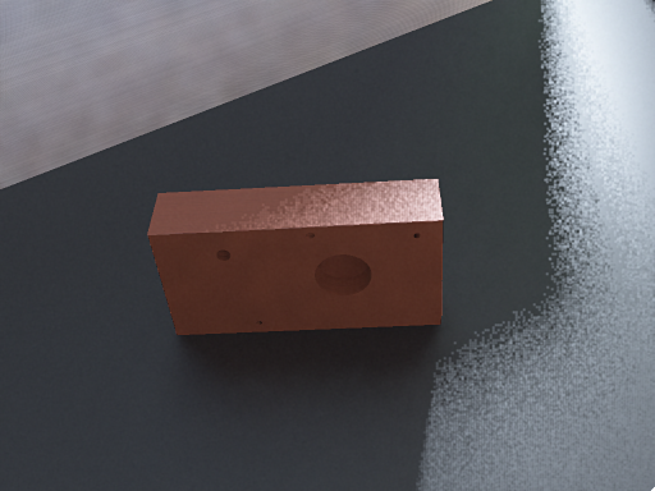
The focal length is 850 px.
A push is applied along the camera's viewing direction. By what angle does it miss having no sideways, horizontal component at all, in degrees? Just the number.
48
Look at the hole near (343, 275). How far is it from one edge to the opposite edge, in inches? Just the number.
1.7
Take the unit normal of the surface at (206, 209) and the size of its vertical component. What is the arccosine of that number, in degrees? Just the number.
0
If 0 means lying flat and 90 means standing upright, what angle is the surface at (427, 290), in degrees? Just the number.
90
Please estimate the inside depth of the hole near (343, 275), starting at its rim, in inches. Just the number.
0.8
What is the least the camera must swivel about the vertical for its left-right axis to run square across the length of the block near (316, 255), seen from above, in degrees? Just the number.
85
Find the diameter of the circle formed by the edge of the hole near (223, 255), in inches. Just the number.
0.4
